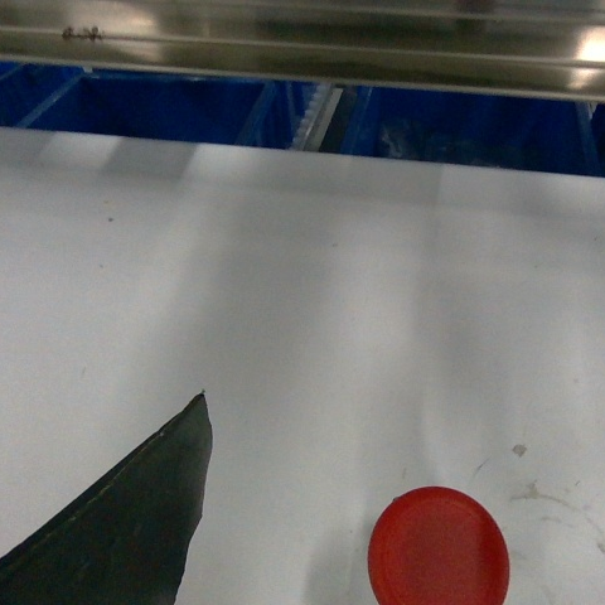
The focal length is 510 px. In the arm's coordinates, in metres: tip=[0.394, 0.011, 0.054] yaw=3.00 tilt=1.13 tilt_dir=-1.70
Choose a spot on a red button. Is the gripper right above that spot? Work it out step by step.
Red button: pixel (437, 547)
Going straight down, the gripper lands at: (408, 491)
Error right in the picture ≈ 0.008 m
Error up in the picture ≈ -0.014 m
Picture right, in the arm's axes = (cos(yaw), sin(yaw)) = (cos(3.00), sin(3.00)) = (-0.990, 0.141)
Picture up, in the arm's axes = (-sin(yaw), cos(yaw)) = (-0.141, -0.990)
Move = error right * picture right + error up * picture up = 0.008 * (-0.990, 0.141) + (-0.014) * (-0.141, -0.990) = (-0.006, 0.015) m
Goal = tip + move = (0.394, 0.011) + (-0.006, 0.015) = (0.388, 0.026) m
Distance to move = sqrt((-0.006)^2 + 0.015^2) = 0.016 m
Lined up (within 0.02 m)? 0.016 < 0.02, so yes
